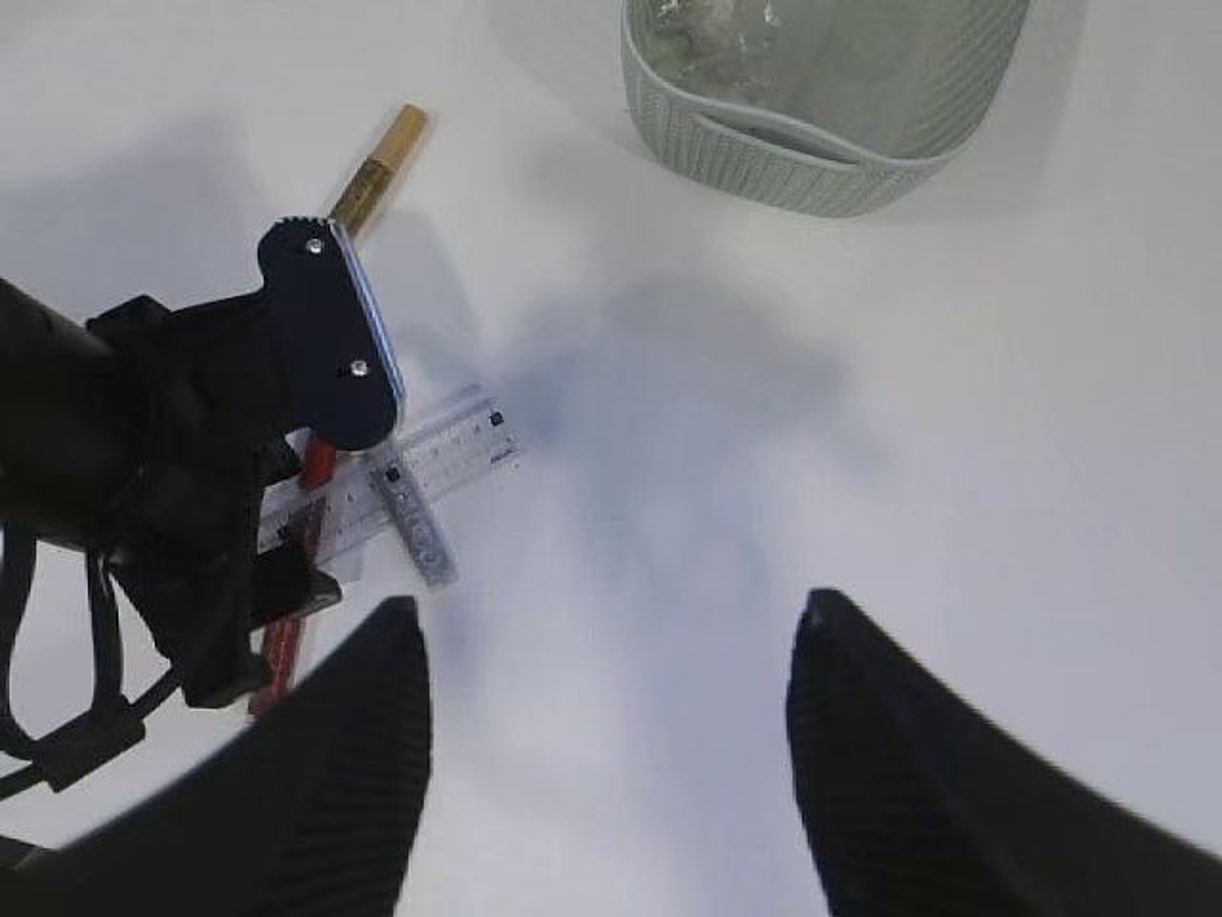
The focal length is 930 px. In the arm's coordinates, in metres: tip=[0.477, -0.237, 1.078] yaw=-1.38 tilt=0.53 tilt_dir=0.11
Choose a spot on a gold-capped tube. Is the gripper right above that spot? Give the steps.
Gold-capped tube: at (379, 161)
Spot straight below the gripper: (564, 547)
Error right in the image ≈ -0.083 m
Error up in the image ≈ 0.176 m
Image right, in the arm's axes = (cos(yaw), sin(yaw)) = (cos(-1.38), sin(-1.38)) = (0.190, -0.982)
Image up, in the arm's axes = (-sin(yaw), cos(yaw)) = (0.982, 0.190)
Move = error right × image right + error up × image up = -0.083 × (0.190, -0.982) + 0.176 × (0.982, 0.190) = (0.157, 0.115) m
New position = tip + move = (0.477, -0.237) + (0.157, 0.115) = (0.634, -0.122) m
Length of the move = √(0.157² + 0.115²) = 0.195 m
Lined up (within 0.02 m)? 0.195 ≥ 0.02, so no
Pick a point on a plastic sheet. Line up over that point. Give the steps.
Plastic sheet: at (716, 29)
Spot straight below the gripper: (564, 547)
Error right in the image ≈ 0.070 m
Error up in the image ≈ 0.231 m
Image right, in the arm's axes = (cos(yaw), sin(yaw)) = (cos(-1.38), sin(-1.38)) = (0.190, -0.982)
Image up, in the arm's axes = (-sin(yaw), cos(yaw)) = (0.982, 0.190)
Move = error right × image right + error up × image up = 0.070 × (0.190, -0.982) + 0.231 × (0.982, 0.190) = (0.240, -0.025) m
New position = tip + move = (0.477, -0.237) + (0.240, -0.025) = (0.717, -0.262) m
Length of the move = √(0.240² + (-0.025)²) = 0.241 m
Already lined up (within 0.02 m)? 0.241 ≥ 0.02, so no
